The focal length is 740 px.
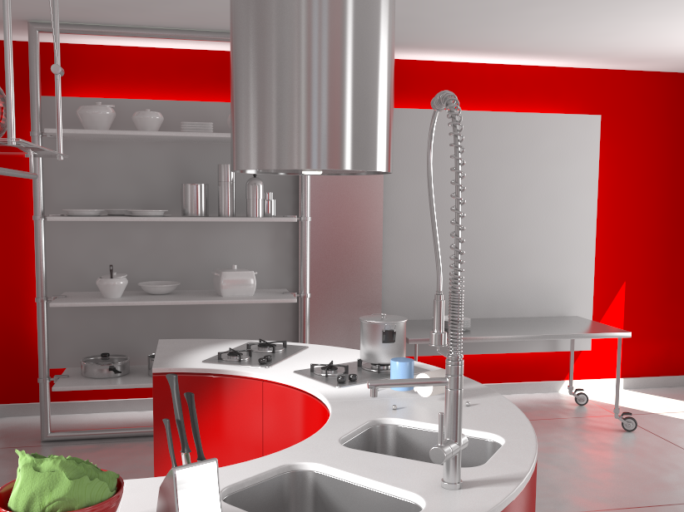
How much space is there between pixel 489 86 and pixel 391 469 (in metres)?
4.43

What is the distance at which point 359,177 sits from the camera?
204 inches

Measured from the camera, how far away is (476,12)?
4.19m

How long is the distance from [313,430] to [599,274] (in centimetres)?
411

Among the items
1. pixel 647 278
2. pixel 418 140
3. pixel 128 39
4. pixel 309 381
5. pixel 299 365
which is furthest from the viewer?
pixel 647 278

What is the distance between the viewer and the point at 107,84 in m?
5.16

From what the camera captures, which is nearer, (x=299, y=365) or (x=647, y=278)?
(x=299, y=365)

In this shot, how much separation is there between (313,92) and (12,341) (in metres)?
3.56

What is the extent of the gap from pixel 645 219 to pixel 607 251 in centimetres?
41

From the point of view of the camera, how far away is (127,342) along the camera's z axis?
198 inches

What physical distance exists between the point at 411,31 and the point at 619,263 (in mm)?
2735

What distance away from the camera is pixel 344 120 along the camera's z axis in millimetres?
2661

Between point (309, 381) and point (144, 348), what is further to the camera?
point (144, 348)

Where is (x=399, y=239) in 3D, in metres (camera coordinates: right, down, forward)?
(0.41, -0.12, 5.35)

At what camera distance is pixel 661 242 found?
611 centimetres

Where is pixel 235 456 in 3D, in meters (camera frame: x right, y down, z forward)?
(-0.42, 0.79, 2.88)

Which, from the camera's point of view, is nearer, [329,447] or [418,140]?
[329,447]

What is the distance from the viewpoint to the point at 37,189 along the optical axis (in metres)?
4.51

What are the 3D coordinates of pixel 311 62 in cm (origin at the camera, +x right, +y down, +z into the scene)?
(-11, -68, 262)

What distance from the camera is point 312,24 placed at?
2612 millimetres

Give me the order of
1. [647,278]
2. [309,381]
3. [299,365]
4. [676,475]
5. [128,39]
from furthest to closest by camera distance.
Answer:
1. [647,278]
2. [128,39]
3. [676,475]
4. [299,365]
5. [309,381]

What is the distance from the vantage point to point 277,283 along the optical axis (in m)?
5.20

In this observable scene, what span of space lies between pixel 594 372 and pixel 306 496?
4.77m
